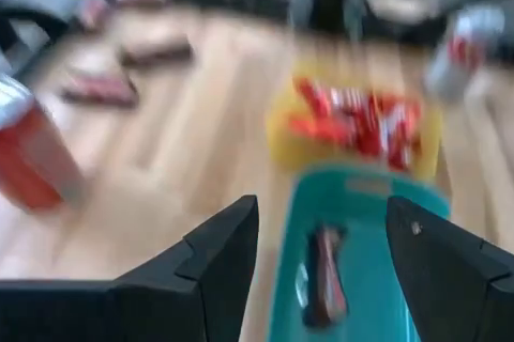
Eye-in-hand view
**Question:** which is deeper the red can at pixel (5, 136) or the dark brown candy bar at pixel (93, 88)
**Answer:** dark brown candy bar

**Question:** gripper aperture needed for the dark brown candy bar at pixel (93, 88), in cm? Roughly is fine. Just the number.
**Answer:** 4

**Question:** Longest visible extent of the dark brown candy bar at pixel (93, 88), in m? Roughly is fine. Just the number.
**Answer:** 0.09

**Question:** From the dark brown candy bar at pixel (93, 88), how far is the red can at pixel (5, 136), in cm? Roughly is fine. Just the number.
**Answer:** 18

